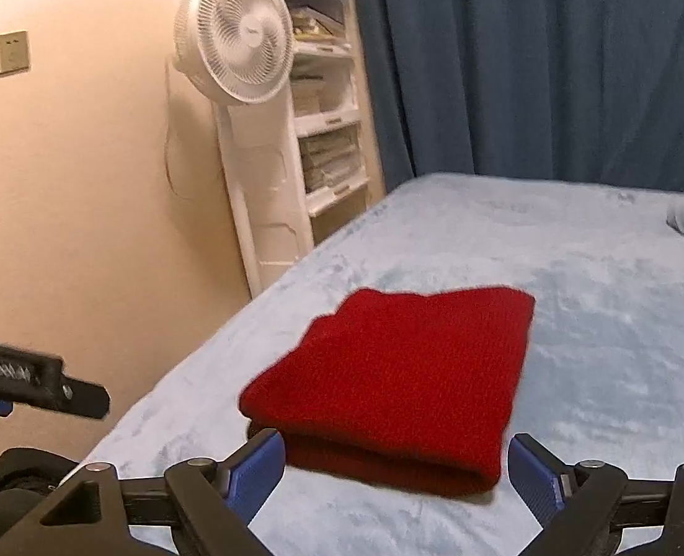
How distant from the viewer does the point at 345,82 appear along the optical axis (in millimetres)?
1555

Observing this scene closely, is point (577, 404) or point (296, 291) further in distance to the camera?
point (296, 291)

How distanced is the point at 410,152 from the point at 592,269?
3.103 feet

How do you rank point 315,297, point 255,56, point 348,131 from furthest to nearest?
1. point 348,131
2. point 255,56
3. point 315,297

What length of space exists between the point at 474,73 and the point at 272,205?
0.767 meters

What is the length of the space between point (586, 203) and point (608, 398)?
0.878 metres

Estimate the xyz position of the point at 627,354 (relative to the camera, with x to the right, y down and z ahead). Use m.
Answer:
(0.370, 0.093, 0.521)

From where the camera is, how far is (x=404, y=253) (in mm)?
952

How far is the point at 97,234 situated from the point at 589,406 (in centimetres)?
100.9

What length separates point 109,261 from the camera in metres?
1.001

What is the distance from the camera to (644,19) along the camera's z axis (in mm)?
1039

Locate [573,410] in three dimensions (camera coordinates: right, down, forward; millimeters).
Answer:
(252, 142, 450)

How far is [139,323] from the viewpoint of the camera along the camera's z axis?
3.576 ft

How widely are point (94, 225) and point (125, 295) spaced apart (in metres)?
0.190

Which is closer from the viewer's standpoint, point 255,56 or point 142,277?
point 255,56

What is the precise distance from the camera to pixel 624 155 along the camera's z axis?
4.121 ft

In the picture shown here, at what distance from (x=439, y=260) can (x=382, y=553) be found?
0.642 metres

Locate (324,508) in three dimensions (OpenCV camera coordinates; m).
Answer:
(-0.020, 0.201, 0.376)

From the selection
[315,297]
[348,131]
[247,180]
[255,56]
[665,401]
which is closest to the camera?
[665,401]

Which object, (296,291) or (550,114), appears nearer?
(296,291)

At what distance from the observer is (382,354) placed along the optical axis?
477mm

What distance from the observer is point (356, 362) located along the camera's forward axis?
0.469 m

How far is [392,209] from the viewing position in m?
1.275
